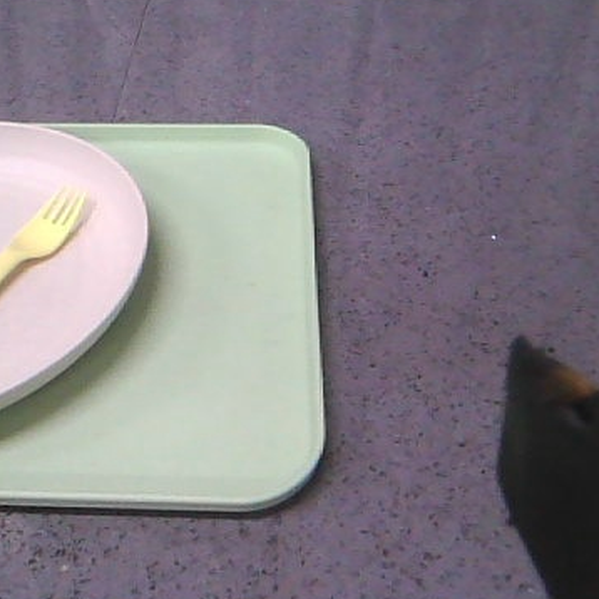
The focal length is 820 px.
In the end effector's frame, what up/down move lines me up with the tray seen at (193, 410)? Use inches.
The gripper's vertical error to the tray seen at (193, 410), expressed in its own frame, is 5.5 in down.
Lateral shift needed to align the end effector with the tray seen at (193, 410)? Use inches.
Measured sideways from the fingers, the position of the tray seen at (193, 410) is 0.6 in left.
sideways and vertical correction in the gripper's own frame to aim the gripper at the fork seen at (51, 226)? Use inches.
To line the gripper up with the fork seen at (51, 226) in its own frame, it should move 3.8 in left and 3.9 in down.
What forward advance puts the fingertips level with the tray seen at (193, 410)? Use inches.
The along-axis distance from the fingertips to the tray seen at (193, 410) works out to 8.0 in.
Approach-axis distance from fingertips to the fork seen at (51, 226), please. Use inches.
Counting only the direction the gripper points, the fork seen at (51, 226) is ahead of the jaw tips by 12.4 in.
